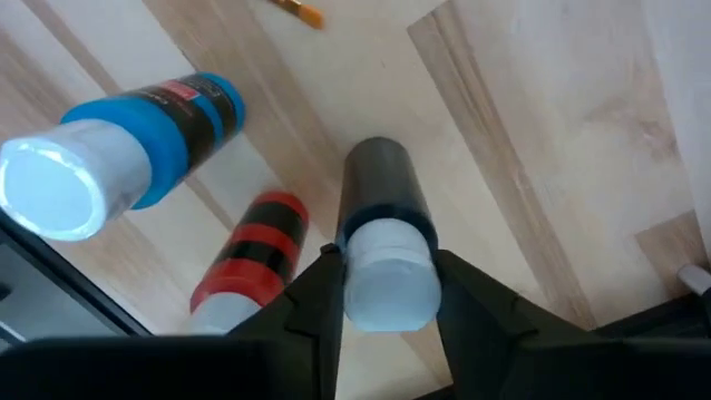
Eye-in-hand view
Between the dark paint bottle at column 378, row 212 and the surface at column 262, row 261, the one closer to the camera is the dark paint bottle at column 378, row 212.
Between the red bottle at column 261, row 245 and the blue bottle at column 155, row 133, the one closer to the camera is the blue bottle.
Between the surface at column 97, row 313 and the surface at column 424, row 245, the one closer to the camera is the surface at column 424, row 245.
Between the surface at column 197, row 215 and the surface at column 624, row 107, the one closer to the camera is the surface at column 624, row 107.
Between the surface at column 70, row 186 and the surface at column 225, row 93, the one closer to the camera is the surface at column 70, row 186.
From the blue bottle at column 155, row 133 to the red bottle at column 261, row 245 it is 2.3 in.
